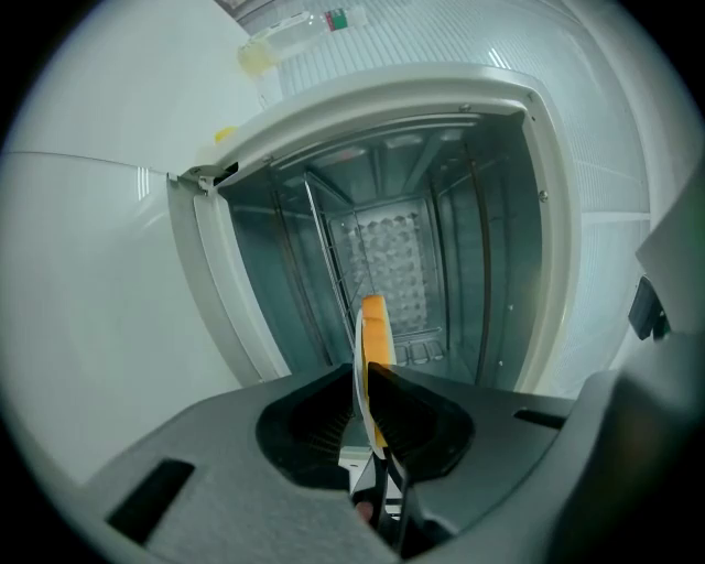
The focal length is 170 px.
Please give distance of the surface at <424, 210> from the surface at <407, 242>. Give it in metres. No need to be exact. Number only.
0.07
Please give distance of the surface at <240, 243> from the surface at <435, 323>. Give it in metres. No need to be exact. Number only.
0.36
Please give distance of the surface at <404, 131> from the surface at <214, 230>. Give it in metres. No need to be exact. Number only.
0.15
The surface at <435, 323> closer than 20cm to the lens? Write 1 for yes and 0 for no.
0
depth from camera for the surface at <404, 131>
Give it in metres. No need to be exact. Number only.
0.08
